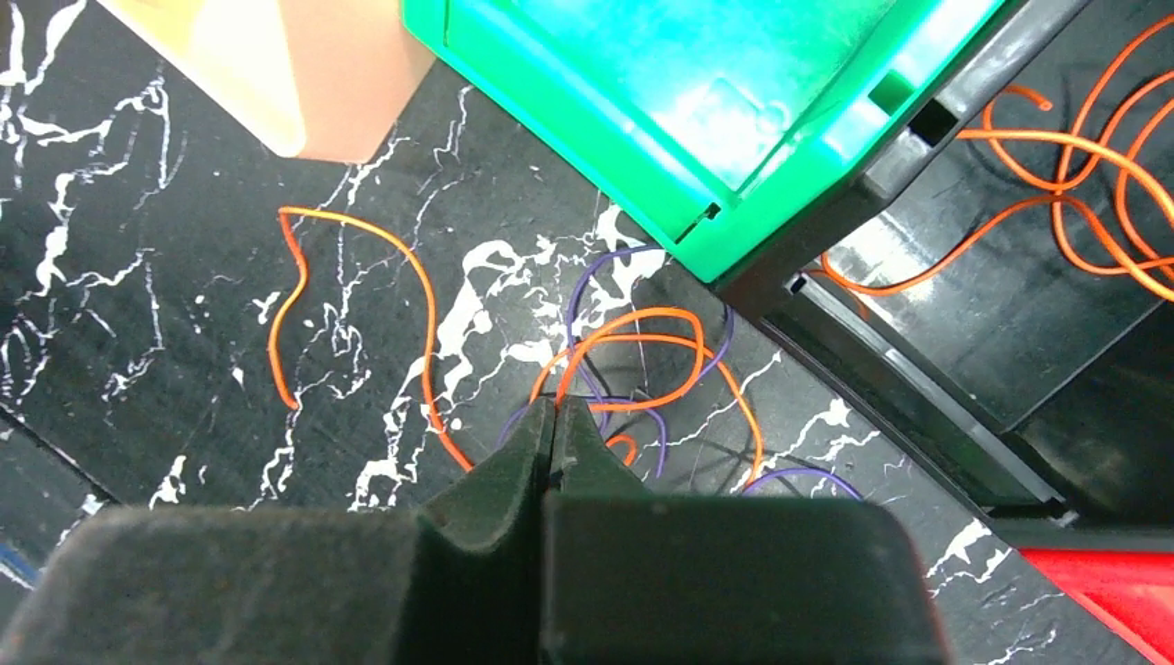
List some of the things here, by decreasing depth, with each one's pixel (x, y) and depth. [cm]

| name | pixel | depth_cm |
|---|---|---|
| green plastic bin | [712, 123] | 19.5 |
| black plastic bin | [1037, 388] | 19.4 |
| beige plastic container | [314, 79] | 16.4 |
| red plastic bin | [1130, 592] | 15.9 |

